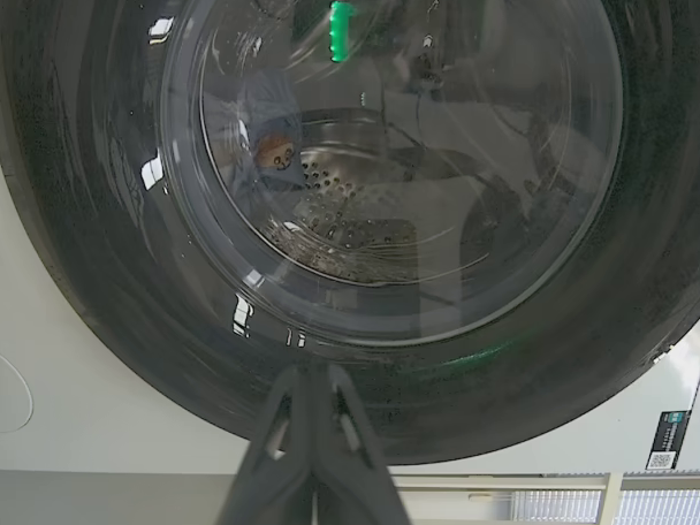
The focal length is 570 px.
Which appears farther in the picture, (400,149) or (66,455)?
(66,455)

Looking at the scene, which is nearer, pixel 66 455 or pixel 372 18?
pixel 372 18

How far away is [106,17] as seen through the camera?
0.311 m

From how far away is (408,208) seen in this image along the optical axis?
1.287 ft

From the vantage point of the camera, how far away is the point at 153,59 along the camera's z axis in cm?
34.1

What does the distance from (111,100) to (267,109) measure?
0.323 feet

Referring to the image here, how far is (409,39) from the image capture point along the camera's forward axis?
35.3cm

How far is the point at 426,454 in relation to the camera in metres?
0.405

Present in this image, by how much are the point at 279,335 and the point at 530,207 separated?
19.3 centimetres

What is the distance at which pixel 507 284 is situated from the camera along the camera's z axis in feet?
1.267

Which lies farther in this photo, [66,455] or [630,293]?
[66,455]

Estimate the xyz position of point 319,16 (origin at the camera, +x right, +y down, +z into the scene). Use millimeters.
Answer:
(-20, -153, 352)

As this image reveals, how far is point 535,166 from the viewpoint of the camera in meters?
0.364

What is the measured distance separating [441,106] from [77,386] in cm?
36.7

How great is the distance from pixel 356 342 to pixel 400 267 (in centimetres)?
6.2

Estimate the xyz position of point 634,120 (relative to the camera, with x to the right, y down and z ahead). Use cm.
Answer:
(16.5, -8.2, 33.3)

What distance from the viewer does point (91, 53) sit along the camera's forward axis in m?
0.317

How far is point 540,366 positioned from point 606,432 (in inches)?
4.20

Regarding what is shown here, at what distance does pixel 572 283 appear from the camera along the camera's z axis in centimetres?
36.8

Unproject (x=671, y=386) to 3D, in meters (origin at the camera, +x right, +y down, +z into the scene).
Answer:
(0.232, 0.090, 0.408)

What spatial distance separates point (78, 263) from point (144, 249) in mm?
45
